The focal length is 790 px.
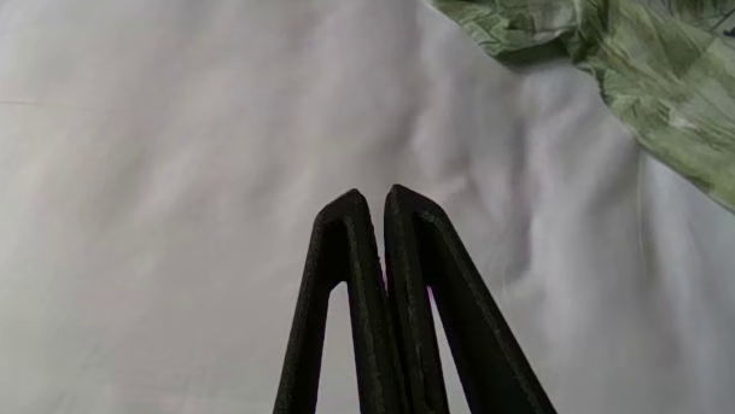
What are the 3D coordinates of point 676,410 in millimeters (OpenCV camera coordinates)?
(130, 87, 334)

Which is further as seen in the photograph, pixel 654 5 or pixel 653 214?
pixel 654 5

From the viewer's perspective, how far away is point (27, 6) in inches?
15.97

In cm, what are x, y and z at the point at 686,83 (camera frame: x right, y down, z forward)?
(17.5, -6.8, 44.8)

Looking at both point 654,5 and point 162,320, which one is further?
point 654,5

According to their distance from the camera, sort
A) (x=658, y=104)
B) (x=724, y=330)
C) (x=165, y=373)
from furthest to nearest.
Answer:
(x=658, y=104), (x=724, y=330), (x=165, y=373)

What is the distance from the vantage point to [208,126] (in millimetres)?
378

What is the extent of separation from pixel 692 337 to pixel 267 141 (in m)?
0.216

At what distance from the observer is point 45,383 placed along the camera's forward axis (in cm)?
27.5

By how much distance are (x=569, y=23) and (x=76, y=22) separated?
0.912ft

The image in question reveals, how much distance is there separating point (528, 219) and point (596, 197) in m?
0.043

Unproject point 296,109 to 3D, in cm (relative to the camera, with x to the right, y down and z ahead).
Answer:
(-3.8, -5.0, 40.1)

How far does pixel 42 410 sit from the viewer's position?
269mm

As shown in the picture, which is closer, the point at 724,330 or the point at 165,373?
the point at 165,373

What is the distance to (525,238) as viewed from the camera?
1.249 feet

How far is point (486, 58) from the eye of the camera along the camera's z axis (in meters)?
0.465

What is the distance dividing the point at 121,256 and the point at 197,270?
0.106 feet

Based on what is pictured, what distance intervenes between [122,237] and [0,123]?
0.088 meters

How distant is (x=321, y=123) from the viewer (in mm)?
397

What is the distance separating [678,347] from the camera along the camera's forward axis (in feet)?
1.155

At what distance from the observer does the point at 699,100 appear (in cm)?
43.8

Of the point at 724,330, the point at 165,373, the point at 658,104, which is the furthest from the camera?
the point at 658,104

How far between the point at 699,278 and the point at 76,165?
0.295 meters
